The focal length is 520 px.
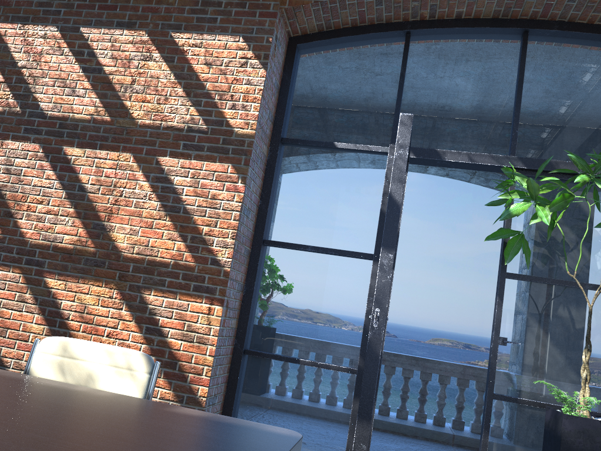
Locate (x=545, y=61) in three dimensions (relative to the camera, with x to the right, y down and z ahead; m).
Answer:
(1.82, -1.37, 3.87)

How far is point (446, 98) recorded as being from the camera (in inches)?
155

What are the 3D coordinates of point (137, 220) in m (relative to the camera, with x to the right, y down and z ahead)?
(-1.16, -0.18, 3.70)

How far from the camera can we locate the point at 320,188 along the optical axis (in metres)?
4.00

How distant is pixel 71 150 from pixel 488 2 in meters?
3.24

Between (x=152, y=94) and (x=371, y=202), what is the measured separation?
5.96 feet

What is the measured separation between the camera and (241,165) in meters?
3.63

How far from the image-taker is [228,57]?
12.4ft

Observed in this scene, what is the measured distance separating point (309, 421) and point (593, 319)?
2069 mm

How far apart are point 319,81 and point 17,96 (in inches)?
93.1

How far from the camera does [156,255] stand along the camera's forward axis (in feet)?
11.9

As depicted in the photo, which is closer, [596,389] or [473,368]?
[596,389]

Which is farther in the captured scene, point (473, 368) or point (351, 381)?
point (473, 368)

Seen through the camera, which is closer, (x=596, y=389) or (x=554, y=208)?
(x=554, y=208)

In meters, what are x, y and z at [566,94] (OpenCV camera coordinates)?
(1.94, -1.11, 3.80)

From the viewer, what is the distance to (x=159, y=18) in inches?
156

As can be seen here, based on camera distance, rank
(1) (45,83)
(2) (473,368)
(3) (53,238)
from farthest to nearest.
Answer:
(2) (473,368) > (1) (45,83) > (3) (53,238)

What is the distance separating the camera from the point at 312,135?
4088 millimetres

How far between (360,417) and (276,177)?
1974 mm

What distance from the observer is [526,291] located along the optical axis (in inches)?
142

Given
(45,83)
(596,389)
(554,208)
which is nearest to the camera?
(554,208)

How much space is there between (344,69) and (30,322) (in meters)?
3.02

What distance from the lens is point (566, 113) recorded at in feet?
12.4
